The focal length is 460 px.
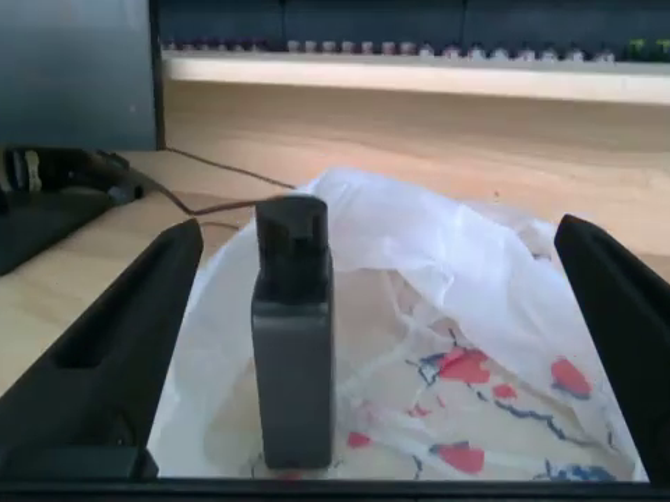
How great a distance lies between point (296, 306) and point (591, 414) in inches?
7.49

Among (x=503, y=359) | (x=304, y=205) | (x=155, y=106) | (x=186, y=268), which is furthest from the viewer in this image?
(x=155, y=106)

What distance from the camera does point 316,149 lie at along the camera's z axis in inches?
20.04

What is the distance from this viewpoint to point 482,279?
0.33 m

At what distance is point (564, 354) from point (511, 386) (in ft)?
0.13

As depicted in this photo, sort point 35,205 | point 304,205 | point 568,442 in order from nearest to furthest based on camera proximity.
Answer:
point 304,205
point 568,442
point 35,205

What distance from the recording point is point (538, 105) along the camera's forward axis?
417 millimetres

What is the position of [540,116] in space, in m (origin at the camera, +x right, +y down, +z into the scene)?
(0.192, -0.125, 0.422)

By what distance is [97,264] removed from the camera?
444 millimetres

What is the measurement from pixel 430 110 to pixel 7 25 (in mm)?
392

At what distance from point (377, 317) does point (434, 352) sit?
4.9 cm

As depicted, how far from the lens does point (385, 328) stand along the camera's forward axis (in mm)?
338

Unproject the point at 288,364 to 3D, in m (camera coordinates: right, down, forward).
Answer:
(-0.020, 0.051, 0.206)

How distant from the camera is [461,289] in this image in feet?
1.09

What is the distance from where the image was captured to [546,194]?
1.485ft

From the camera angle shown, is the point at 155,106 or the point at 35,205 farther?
the point at 35,205

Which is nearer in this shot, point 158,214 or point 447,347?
point 447,347

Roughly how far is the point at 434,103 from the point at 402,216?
0.16 m

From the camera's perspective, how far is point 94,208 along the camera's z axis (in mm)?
541

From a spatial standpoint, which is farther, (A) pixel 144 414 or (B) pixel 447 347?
(B) pixel 447 347

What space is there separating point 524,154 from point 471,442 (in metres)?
0.30

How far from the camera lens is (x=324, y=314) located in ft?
0.65

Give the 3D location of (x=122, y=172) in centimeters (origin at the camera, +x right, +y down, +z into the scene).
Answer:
(-26.5, -9.9, 58.6)
